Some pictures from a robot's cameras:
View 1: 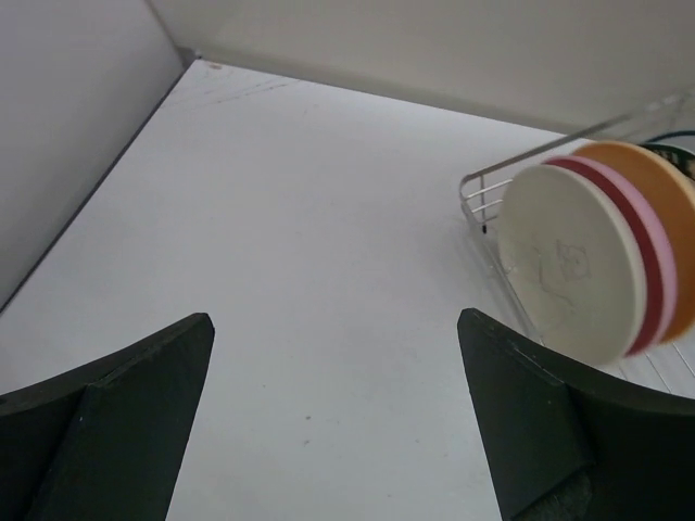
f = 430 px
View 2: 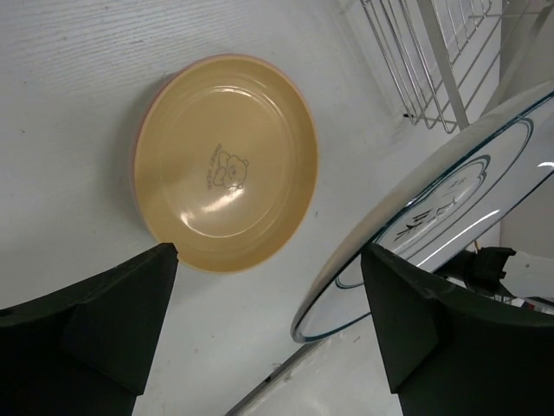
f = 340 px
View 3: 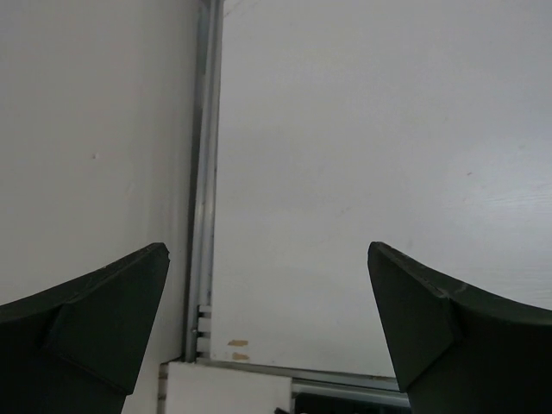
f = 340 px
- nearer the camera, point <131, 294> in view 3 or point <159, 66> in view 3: Point <131, 294> in view 3.
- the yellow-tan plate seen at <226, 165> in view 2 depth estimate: 0.33 metres.
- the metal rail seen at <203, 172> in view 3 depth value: 0.58 metres.
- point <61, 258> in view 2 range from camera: 0.27 metres.
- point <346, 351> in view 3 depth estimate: 0.43 metres.
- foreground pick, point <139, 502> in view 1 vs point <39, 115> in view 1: Point <139, 502> in view 1.
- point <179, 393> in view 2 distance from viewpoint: 0.38 metres.
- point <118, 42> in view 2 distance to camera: 0.27 metres.
